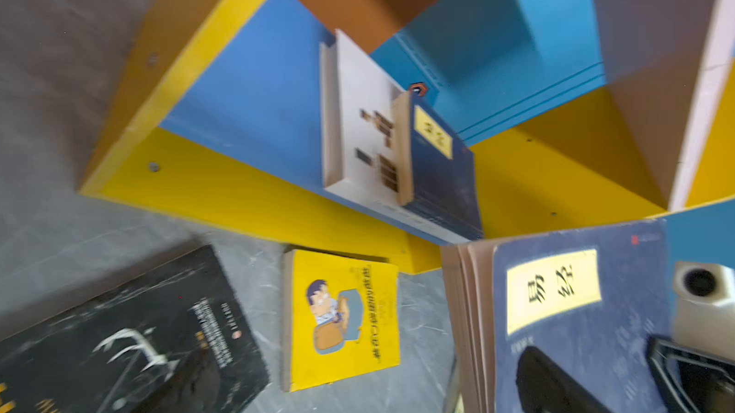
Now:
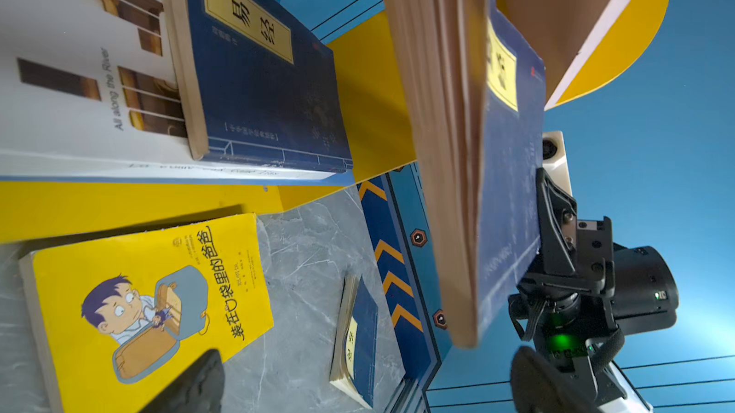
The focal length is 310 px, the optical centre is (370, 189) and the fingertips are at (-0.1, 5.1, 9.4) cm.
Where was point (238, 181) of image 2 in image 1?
[409, 228]
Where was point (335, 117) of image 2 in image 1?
[473, 197]
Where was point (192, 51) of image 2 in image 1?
[409, 148]
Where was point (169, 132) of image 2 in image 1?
[391, 187]
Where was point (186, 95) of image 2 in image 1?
[402, 170]
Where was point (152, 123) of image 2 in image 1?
[386, 182]
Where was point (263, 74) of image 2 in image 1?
[435, 163]
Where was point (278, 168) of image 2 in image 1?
[436, 224]
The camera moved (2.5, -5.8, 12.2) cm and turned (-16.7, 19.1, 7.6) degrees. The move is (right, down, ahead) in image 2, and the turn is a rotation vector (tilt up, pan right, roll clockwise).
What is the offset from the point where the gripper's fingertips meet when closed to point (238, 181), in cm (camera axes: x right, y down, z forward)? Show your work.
Match in image 1: (409, 228)
Lens distortion: small
With the camera's turn undone = (409, 228) rotated by (16.7, -19.1, -7.6) degrees = (303, 138)
Disparity in x = 303 - 238 = 65 px
Pixels from centre = 303 - 370 = -67 px
Depth = (focal length * move right - pixels from centre * move ahead) / disparity = (310 * 2.5 - (-67) * 12.2) / 65 = (775 - (-817.4)) / 65 = 1592.4 / 65 = 24.5 cm
Right of the camera = (x - centre x) * depth / focal length = (238 - 370) * 24.5 / 310 = -10.4 cm
Down from the camera = (y - centre y) * depth / focal length = (181 - 189) * 24.5 / 310 = -0.6 cm
Offset = (right, down, depth) - fingertips = (-10.4, -0.6, 24.5) - (-0.1, 5.1, 9.4) = (-10.3, -5.7, 15.1) cm
Between the fingers? no
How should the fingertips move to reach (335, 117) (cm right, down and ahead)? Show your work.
Match in image 1: (473, 197)
Lens distortion: small
With the camera's turn undone = (473, 197) rotated by (16.7, -19.1, -7.6) degrees = (362, 99)
Disparity in x = 362 - 335 = 27 px
Pixels from centre = 362 - 370 = -8 px
Depth = (focal length * move right - pixels from centre * move ahead) / disparity = (310 * 2.5 - (-8) * 12.2) / 27 = (775 - (-97.6)) / 27 = 872.6 / 27 = 32.3 cm
Right of the camera: about -3.5 cm
Down from the camera: about -7.1 cm
Offset = (right, down, depth) - fingertips = (-3.5, -7.1, 32.3) - (-0.1, 5.1, 9.4) = (-3.4, -12.2, 22.9) cm
Between the fingers? no
